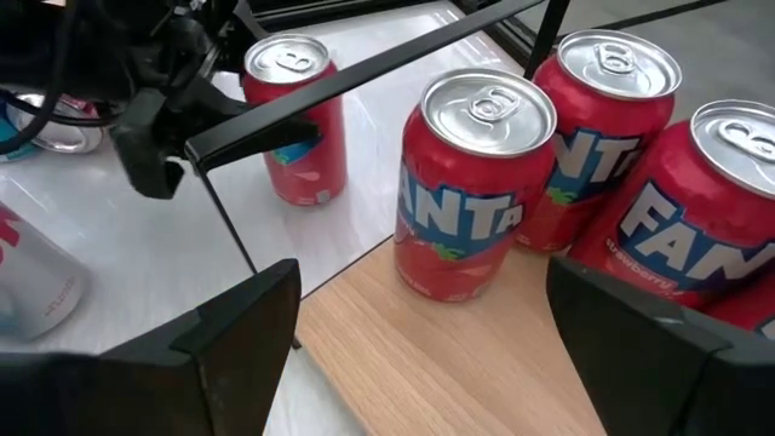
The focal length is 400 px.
Q1. The gripper should line up with the red Fanta can at (x=477, y=158); which way should it move sideways?
A: right B: left
A1. A

Q2. From the silver Diet Coke can at (x=44, y=277), which vertical direction in the image leads to the red Fanta can at (x=477, y=158)? Choose up or down.
A: up B: down
A2. A

Q3. Judging by the photo, is the silver Diet Coke can at (x=44, y=277) more to the left or more to the right than the red Fanta can at (x=477, y=158)?
A: right B: left
A3. B

Q4. Does moving the silver Diet Coke can at (x=44, y=277) to where the red Fanta can at (x=477, y=158) is mean moving it farther from the camera or closer to the camera?
A: farther B: closer
A4. B

